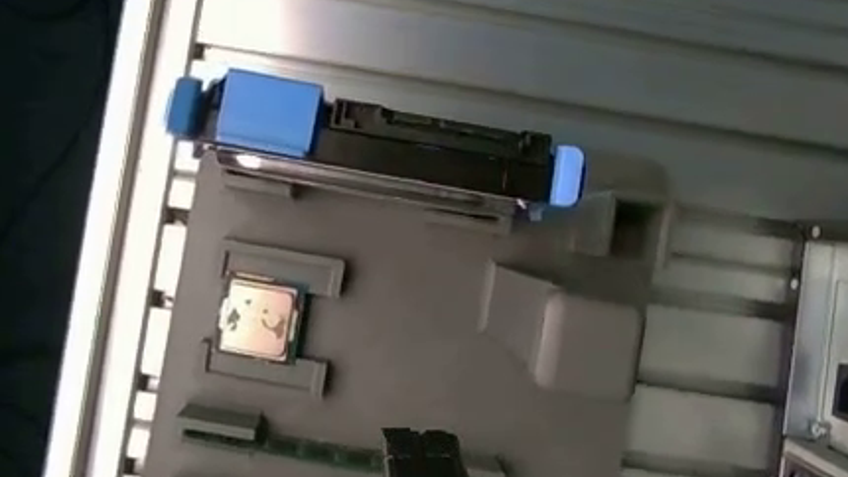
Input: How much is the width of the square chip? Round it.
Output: 3 cm
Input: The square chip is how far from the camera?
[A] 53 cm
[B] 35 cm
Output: [B]
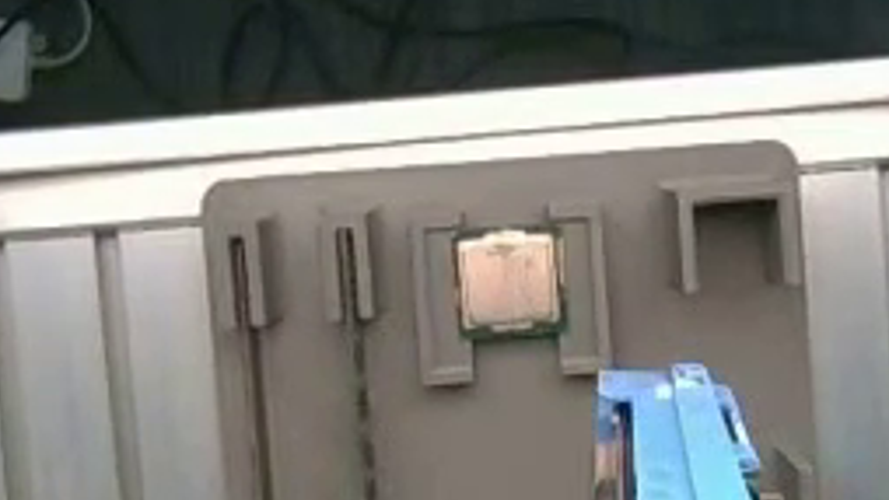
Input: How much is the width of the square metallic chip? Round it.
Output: 3 cm
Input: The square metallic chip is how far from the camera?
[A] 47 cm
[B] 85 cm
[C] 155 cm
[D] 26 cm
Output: [A]
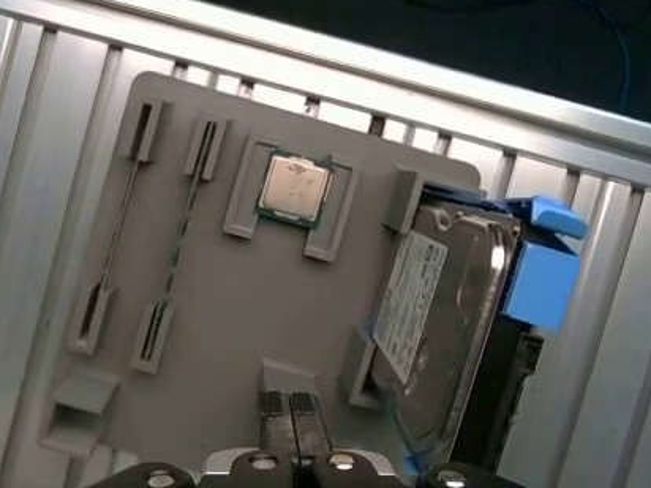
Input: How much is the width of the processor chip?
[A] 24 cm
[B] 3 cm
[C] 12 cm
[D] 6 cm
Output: [B]
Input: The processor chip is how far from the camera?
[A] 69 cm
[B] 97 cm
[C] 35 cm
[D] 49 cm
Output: [C]
